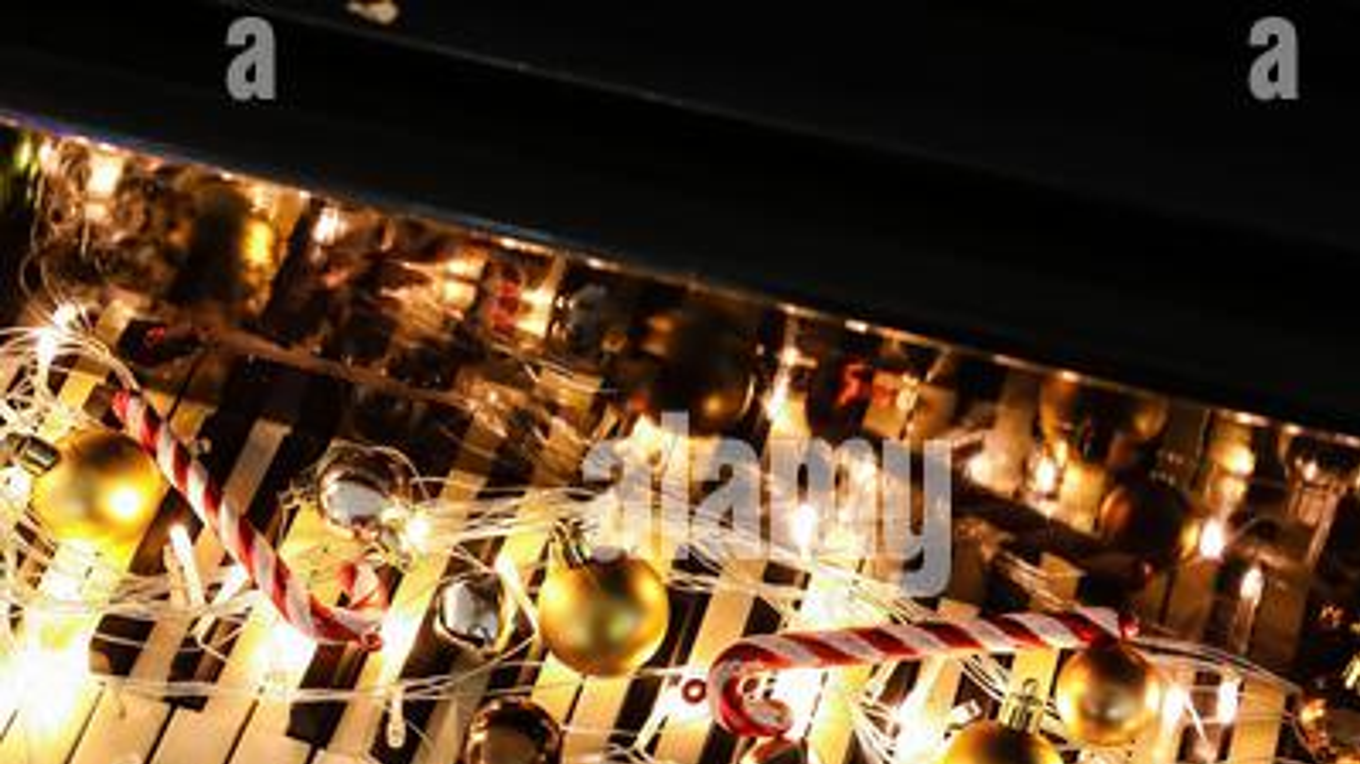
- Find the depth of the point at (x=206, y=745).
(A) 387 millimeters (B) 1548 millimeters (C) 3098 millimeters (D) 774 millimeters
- (D) 774 millimeters
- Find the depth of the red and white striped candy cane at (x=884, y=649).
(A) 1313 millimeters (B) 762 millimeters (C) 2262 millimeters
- (B) 762 millimeters
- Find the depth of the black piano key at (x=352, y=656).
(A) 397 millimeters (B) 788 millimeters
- (B) 788 millimeters
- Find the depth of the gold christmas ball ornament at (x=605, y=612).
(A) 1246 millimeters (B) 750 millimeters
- (B) 750 millimeters
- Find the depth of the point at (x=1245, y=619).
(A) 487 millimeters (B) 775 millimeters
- (B) 775 millimeters
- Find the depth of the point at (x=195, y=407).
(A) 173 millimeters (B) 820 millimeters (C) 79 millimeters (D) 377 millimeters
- (B) 820 millimeters
